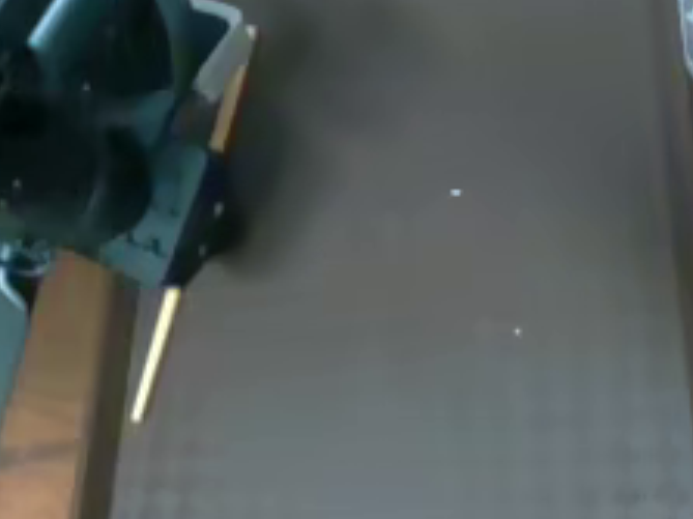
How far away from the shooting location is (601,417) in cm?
45.9

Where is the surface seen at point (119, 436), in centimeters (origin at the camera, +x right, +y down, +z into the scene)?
(-11.5, 8.9, 50.7)

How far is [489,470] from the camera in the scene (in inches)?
18.10

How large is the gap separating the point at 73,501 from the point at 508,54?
0.326 metres

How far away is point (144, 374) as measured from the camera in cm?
51.6

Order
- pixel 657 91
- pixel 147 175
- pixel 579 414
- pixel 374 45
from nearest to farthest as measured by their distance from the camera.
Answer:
pixel 147 175 → pixel 579 414 → pixel 657 91 → pixel 374 45

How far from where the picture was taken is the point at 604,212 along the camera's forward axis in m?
0.500

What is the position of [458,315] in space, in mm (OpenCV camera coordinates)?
(54, 27, 494)

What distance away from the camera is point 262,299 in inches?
20.55

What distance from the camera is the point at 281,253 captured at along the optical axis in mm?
531

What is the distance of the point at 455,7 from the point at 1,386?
0.324 meters

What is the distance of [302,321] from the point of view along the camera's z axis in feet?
1.678

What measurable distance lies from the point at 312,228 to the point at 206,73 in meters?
0.114

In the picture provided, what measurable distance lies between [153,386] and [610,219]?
243 mm

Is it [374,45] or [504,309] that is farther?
[374,45]

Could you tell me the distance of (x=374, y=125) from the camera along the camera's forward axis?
0.551 meters

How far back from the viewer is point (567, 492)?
0.448 meters

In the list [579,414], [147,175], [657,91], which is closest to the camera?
[147,175]

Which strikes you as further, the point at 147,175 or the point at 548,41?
the point at 548,41

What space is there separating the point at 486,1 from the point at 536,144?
99 millimetres

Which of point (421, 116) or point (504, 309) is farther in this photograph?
point (421, 116)

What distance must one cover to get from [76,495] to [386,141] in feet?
0.797

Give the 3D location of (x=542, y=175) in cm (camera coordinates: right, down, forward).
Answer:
(9.9, -4.3, 51.5)
